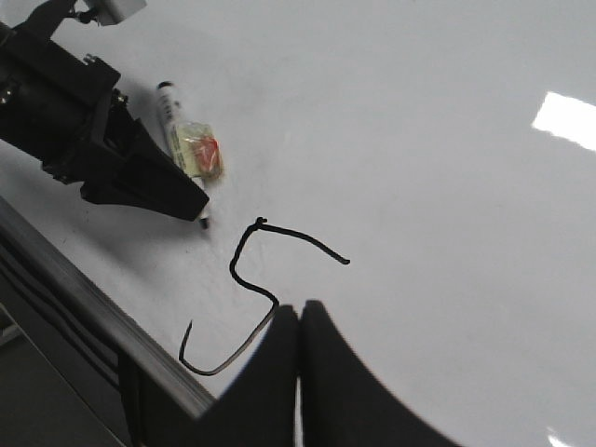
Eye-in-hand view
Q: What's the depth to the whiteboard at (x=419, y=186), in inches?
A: Around 11.5 in.
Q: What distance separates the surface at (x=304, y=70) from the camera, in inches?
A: Around 13.3 in.
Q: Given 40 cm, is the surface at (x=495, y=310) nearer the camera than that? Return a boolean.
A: True
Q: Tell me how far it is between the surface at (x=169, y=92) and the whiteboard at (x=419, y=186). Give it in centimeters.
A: Around 21.8 cm.
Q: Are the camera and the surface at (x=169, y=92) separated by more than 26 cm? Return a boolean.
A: True
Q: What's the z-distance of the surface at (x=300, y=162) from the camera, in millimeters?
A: Around 325 mm.
